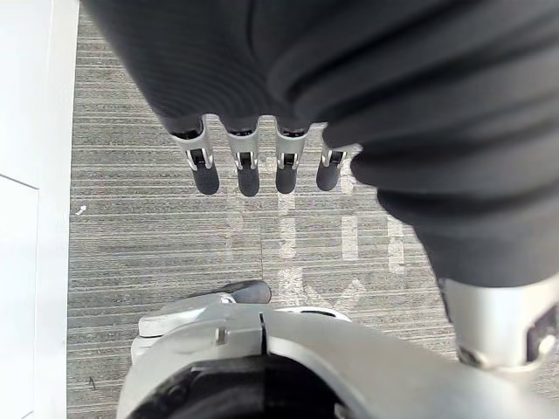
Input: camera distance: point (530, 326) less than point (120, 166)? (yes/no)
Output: yes
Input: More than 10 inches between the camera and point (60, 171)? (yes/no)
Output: yes
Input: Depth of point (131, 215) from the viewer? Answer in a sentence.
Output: It's roughly 21.9 inches from the lens.
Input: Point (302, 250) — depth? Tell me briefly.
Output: Somewhere near 23.0 inches.
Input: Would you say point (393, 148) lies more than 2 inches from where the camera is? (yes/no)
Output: yes
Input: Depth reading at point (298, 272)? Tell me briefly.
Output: Maybe 22.8 inches.
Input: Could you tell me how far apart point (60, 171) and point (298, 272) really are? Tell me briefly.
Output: About 20.5 inches.
